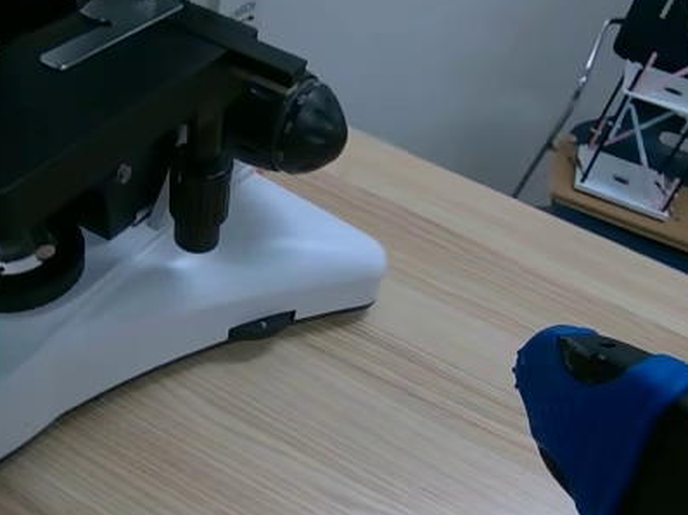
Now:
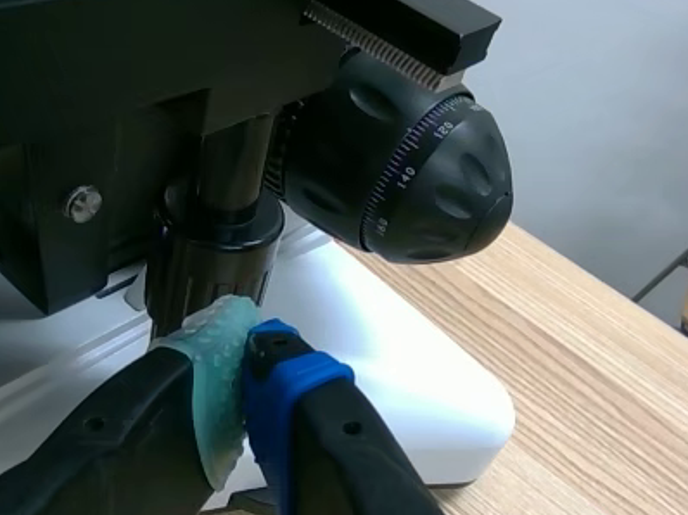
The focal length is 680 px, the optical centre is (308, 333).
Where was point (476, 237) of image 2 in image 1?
[329, 152]
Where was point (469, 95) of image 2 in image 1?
[313, 77]
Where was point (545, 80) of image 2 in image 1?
[404, 9]
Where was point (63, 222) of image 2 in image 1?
[114, 186]
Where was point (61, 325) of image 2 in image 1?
[119, 244]
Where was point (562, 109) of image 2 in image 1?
[424, 32]
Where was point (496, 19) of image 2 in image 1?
[306, 62]
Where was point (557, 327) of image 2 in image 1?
[418, 206]
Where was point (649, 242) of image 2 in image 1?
[521, 135]
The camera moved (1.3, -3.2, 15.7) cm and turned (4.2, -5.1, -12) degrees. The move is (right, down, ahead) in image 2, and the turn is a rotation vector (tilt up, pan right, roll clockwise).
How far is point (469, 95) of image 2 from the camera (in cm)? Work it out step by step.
Same point in image 1: (313, 77)
Lens distortion: small
With the camera's turn undone = (313, 77) rotated by (-4.2, 5.1, 12) degrees = (420, 143)
Disparity in x = 420 − 469 = -49 px
Pixels from centre = 420 − 308 = 112 px
Depth = (focal length × move right − pixels from centre × move ahead) / disparity = (680 × 1.3 − 112 × 15.7) / (-49) = (884 − 1758.4) / (-49) = -874.4 / (-49) = 17.8 cm
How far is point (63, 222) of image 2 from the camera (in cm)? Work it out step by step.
Same point in image 1: (114, 186)
Lens distortion: small
With the camera's turn undone = (114, 186) rotated by (-4.2, 5.1, 12) degrees = (208, 210)
Disparity in x = 208 − 63 = 145 px
Pixels from centre = 208 − 308 = -100 px
Depth = (focal length × move right − pixels from centre × move ahead) / disparity = (680 × 1.3 − (-100) × 15.7) / 145 = (884 − (-1570)) / 145 = 2454 / 145 = 16.9 cm
